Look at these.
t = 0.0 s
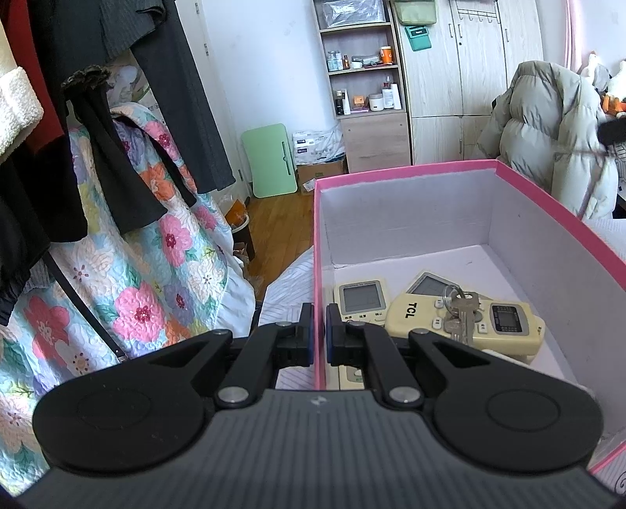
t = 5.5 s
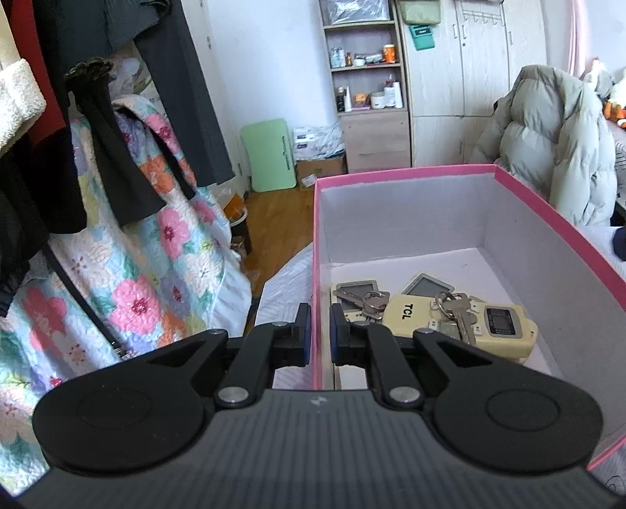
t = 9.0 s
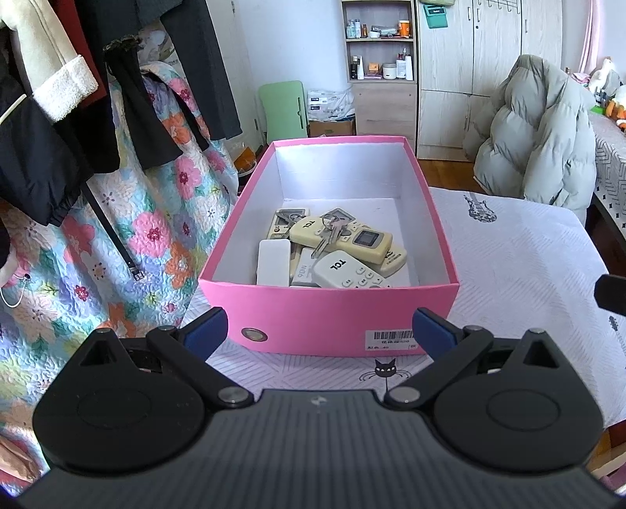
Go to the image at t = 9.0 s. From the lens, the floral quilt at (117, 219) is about 27.7 in away.
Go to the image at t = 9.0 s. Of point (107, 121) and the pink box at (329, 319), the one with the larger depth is point (107, 121).
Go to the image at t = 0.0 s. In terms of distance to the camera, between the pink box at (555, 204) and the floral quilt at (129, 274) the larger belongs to the floral quilt.
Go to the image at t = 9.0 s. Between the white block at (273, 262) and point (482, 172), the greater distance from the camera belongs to point (482, 172).
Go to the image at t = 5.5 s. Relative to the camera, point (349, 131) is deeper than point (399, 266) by 61.1 in.
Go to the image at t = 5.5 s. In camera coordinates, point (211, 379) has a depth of 2.8 in.
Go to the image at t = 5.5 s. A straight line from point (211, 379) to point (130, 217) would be 30.4 in long.
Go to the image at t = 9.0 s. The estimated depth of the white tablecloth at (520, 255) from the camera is 13.5 in.
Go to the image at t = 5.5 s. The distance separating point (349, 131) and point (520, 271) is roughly 71.3 in.
